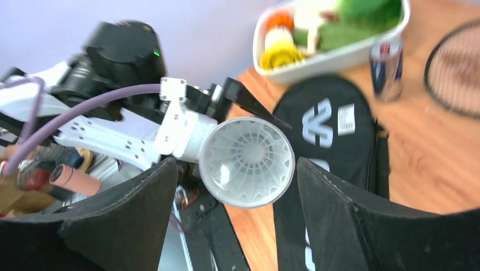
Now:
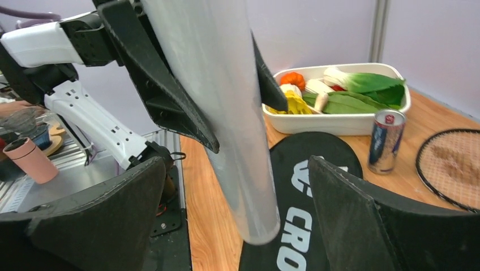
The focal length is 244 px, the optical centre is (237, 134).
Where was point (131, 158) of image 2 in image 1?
[152, 163]
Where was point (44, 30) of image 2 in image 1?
[24, 96]
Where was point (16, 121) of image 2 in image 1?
[47, 152]
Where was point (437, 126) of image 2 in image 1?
[446, 26]
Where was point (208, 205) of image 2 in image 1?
hidden
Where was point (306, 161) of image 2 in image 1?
[312, 110]
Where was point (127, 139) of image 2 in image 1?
[142, 150]
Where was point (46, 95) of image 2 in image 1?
[55, 137]
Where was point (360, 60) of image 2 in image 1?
out of view
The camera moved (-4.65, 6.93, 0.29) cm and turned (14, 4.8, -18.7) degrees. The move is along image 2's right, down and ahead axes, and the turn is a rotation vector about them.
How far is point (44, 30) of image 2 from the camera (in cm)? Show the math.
In image 1: (24, 96)
Lens distortion: small
Corrected for the turn = (24, 96) rotated by (-14, -4.8, 18.7) degrees = (11, 82)
Parallax in y = 82 - 30 = 52 px
Pixels from centre = 82 - 134 = -52 px
Depth = (focal length * move down - pixels from centre * move ahead) / parallax = (244 * 6.93 - (-52) * 0.29) / 52 = (1690.92 - (-15.08)) / 52 = 1706 / 52 = 32.8 cm
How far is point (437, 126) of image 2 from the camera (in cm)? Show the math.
In image 1: (446, 26)
Lens distortion: small
Corrected for the turn = (446, 26) rotated by (-14, -4.8, 18.7) degrees = (417, 155)
Parallax in y = 155 - 126 = 29 px
Pixels from centre = 155 - 134 = 21 px
Depth = (focal length * move down - pixels from centre * move ahead) / parallax = (244 * 6.93 - 21 * 0.29) / 29 = (1690.92 - 6.09) / 29 = 1684.83 / 29 = 58.1 cm
